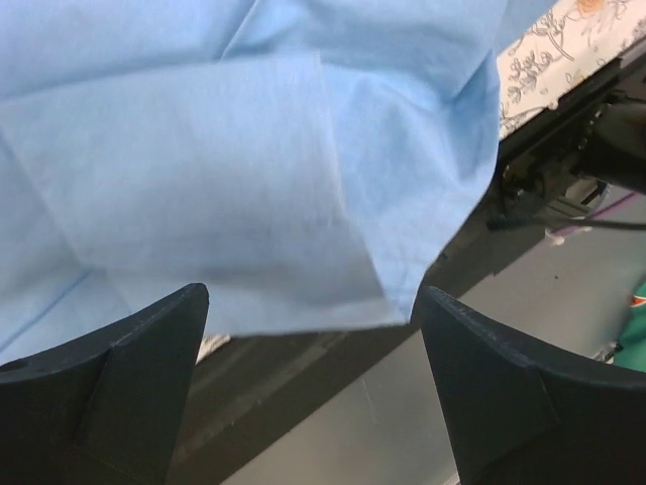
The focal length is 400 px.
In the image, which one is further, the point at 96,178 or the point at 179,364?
the point at 96,178

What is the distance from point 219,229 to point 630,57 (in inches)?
13.38

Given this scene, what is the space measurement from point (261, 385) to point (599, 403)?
250mm

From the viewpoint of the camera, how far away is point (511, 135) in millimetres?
278

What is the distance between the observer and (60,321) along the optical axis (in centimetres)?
17.7

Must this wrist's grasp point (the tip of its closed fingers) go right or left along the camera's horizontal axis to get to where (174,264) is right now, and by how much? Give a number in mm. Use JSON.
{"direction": "left", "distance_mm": 59}

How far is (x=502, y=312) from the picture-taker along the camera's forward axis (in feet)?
1.305

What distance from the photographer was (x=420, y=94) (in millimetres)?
204

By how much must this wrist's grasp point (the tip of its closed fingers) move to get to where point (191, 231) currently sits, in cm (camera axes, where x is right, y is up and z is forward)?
(-4.9, 2.4, 1.0)

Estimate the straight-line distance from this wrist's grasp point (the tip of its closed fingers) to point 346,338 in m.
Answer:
0.161

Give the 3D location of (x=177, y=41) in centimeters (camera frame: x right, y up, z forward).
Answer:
(-5.0, 7.3, 14.1)

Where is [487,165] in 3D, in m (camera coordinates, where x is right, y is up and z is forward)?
(0.085, 0.040, 0.194)

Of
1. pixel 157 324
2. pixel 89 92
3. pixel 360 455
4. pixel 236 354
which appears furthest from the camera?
pixel 360 455

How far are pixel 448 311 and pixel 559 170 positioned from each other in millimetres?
256

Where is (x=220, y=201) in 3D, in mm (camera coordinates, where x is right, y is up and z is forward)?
(-36, 17, 151)

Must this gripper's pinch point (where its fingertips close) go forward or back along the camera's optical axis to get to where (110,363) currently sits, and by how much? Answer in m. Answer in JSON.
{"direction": "back", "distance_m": 0.068}

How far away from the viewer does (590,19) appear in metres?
0.258

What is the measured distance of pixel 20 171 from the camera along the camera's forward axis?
0.139m

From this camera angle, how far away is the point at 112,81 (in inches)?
5.43

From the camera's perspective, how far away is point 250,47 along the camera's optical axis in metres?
0.152

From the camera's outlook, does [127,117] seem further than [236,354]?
No

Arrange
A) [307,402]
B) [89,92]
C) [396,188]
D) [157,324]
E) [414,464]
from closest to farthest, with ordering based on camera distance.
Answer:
[157,324], [89,92], [396,188], [307,402], [414,464]

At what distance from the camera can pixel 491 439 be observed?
0.089 meters

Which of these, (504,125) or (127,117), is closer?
(127,117)

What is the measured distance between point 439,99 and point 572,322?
0.434 meters

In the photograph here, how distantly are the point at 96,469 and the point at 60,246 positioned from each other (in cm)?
10.9
